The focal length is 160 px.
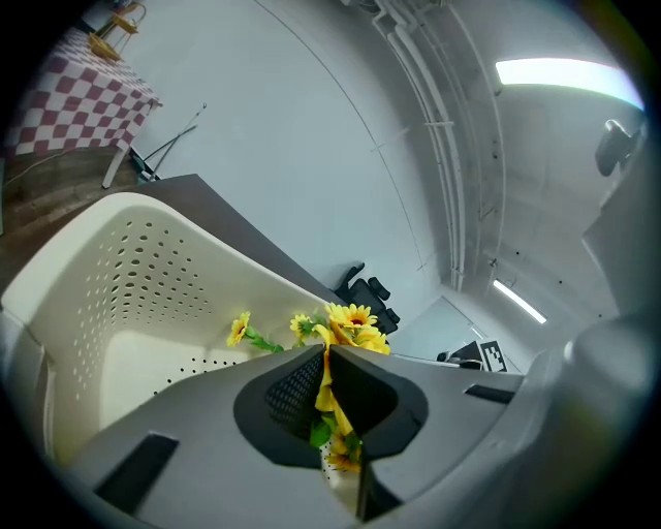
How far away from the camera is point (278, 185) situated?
57.84 inches

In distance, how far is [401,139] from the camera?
62.57 inches

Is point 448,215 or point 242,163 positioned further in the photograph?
point 448,215

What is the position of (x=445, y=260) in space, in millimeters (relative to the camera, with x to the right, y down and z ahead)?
(2774, -59, 3252)

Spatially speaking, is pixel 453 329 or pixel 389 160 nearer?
pixel 389 160

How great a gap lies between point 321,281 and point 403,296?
205.0 cm

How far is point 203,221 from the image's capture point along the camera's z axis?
0.320 meters

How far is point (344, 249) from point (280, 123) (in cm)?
165.7

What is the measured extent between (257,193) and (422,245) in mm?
2812

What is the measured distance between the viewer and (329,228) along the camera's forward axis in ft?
6.246

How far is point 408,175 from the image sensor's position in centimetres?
187.4

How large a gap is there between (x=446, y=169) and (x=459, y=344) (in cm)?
350.5

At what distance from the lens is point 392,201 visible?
2.014m

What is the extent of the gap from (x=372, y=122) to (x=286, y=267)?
1.932 m

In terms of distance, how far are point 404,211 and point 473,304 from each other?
3.031 m

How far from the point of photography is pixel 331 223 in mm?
1876

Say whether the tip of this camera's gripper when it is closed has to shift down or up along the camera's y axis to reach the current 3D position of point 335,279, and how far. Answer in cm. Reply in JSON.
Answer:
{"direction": "down", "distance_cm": 19.2}

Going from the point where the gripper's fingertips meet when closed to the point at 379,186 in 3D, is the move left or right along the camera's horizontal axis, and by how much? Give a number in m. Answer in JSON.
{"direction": "right", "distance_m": 0.621}

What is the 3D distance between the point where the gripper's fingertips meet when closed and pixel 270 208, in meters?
1.712

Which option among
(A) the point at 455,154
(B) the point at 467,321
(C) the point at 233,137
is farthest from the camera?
(B) the point at 467,321

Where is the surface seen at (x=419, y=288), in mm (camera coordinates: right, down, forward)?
(2118, 607, 3372)

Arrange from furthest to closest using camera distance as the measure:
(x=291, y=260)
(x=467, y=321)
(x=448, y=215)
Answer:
(x=467, y=321) → (x=448, y=215) → (x=291, y=260)

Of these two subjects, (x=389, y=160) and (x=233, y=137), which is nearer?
(x=233, y=137)

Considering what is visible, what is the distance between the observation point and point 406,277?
2.942 m

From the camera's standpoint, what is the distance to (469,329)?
8.833 ft

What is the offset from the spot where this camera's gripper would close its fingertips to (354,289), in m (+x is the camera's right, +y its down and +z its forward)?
(0.298, 0.284, 1.830)

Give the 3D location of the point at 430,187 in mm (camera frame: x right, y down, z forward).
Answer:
(1588, -1213, 2090)
